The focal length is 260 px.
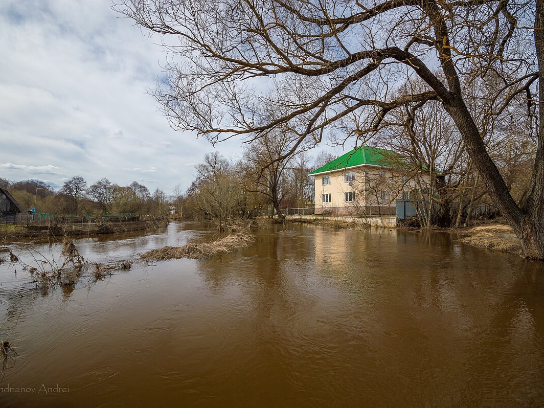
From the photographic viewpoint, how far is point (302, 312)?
13.3 feet

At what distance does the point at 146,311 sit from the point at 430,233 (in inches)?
644

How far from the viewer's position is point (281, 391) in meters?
2.31

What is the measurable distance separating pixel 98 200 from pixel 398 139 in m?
49.6

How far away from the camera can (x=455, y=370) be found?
247 centimetres

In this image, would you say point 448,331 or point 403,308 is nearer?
point 448,331

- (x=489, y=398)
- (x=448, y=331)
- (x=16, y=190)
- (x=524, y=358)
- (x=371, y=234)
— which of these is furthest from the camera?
(x=16, y=190)

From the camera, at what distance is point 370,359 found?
273 centimetres

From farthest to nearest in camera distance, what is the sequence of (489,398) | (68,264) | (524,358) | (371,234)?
(371,234), (68,264), (524,358), (489,398)

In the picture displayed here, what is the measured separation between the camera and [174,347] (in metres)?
3.11

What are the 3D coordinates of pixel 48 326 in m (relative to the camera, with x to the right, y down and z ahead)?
(-3.31, 1.83, 3.86)

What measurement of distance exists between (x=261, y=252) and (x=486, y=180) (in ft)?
24.9

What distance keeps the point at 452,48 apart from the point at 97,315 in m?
6.72

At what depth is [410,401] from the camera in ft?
6.92

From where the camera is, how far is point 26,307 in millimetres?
4792

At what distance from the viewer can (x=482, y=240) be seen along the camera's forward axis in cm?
1065

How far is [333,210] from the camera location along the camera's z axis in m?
28.8

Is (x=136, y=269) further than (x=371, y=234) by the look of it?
No

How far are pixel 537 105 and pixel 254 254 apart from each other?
10.4 meters

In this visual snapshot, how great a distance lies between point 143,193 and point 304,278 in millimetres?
56981

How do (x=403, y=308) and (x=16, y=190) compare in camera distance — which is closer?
(x=403, y=308)

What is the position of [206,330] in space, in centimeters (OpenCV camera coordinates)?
(-91, 175, 356)

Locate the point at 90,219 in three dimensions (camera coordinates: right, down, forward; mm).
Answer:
(-18125, 1564, 25937)
